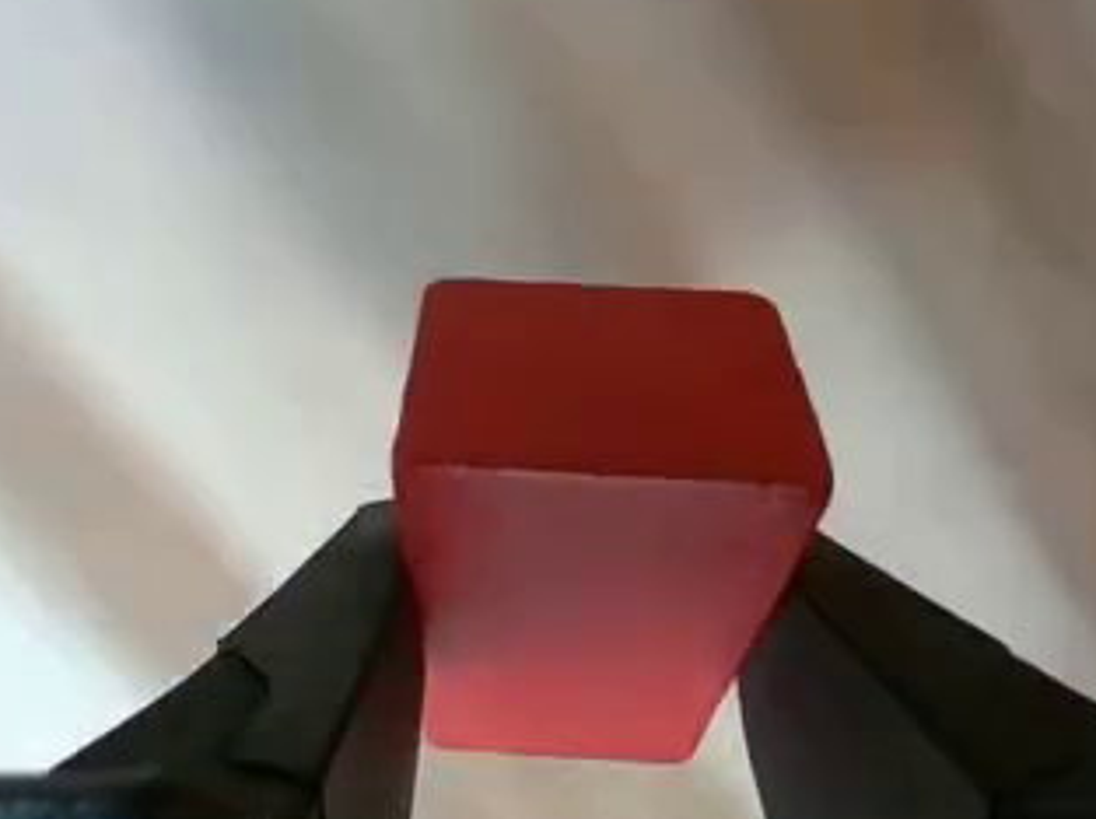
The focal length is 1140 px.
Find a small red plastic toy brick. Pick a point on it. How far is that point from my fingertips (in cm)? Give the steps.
Where the fingertips would meet: pixel (584, 561), depth ≈ 11.0 cm
Small red plastic toy brick: pixel (600, 512), depth ≈ 7.8 cm
Forward = object depth − fingertip depth = 7.8 − 11.0 = -3.2 cm
Right of the fingertips ≈ -0.2 cm
Down from the fingertips ≈ -0.9 cm
Distance = √(forward² + right² + down²) = √((-3.2)² + (-0.2)² + (-0.9)²) = 3.3 cm
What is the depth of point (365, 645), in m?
0.074
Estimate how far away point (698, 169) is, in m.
0.135
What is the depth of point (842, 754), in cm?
7.8
